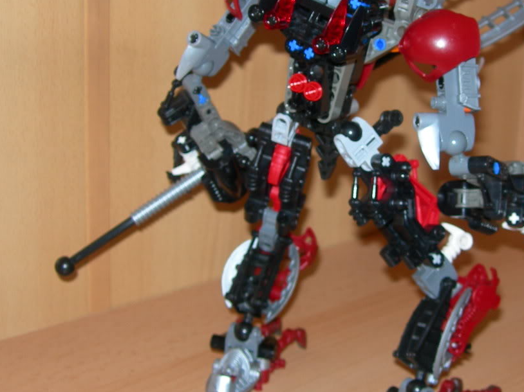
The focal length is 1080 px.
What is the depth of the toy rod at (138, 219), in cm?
57.8
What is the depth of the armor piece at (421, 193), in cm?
53.0
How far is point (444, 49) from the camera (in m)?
0.447
